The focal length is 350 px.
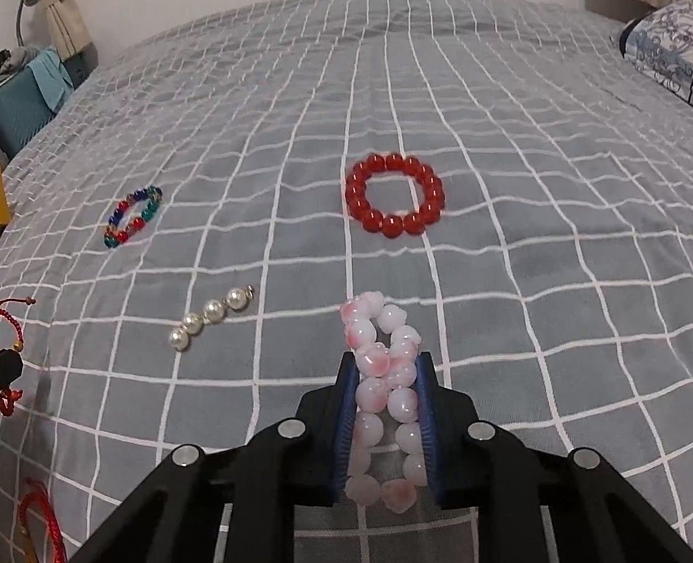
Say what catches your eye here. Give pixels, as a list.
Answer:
- red bead bracelet (395, 194)
- pink-and-white bead bracelet (381, 363)
- short pearl strand (210, 319)

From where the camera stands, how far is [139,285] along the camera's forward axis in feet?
0.67

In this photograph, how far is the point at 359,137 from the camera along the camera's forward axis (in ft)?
0.95

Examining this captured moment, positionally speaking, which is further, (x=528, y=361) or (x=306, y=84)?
(x=306, y=84)

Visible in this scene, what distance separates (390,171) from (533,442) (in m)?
0.20

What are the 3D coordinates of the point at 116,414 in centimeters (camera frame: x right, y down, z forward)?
(-13.1, 7.3, 15.3)

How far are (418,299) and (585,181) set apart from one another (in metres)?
0.18

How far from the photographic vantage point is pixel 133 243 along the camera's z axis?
0.24 meters

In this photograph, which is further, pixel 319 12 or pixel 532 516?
pixel 319 12

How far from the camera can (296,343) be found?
0.17 meters

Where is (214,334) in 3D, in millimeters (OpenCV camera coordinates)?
(-73, 29, 180)

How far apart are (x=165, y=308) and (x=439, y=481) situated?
0.19m

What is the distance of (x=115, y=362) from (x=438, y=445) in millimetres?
192

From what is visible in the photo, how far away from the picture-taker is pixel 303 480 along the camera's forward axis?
6.3 cm

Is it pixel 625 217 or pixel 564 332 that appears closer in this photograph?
pixel 564 332

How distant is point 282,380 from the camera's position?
160 millimetres

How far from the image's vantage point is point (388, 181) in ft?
0.79

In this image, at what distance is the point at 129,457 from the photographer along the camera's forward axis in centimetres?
13.8
